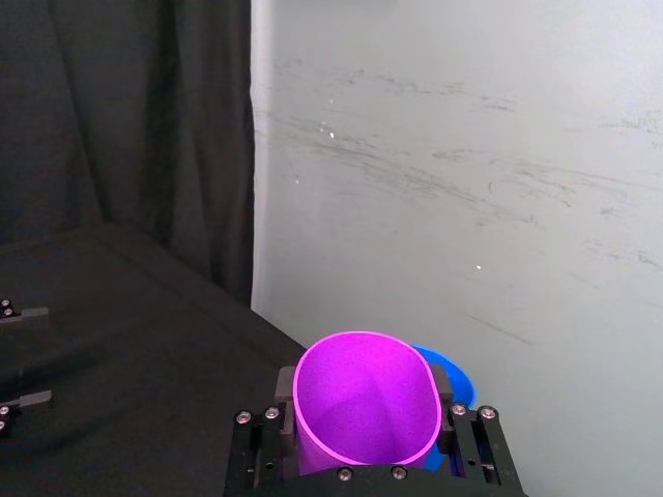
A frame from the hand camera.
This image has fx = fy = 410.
Seen from the camera, the spot at column 551, row 269 lies at a depth of fifty-six centimetres.
In camera coordinates, the spot at column 284, row 16 has a depth of seventy-four centimetres.
The z-distance from the camera to the spot at column 387, row 36 is sixty-two centimetres.
The distance from the camera to the spot at column 49, row 197 comes out to sixty-eight centimetres.
Measured from the camera, the spot at column 146, row 246 is sixty-nine centimetres away.
The spot at column 39, row 120 lies at roughly sixty-three centimetres from the camera.
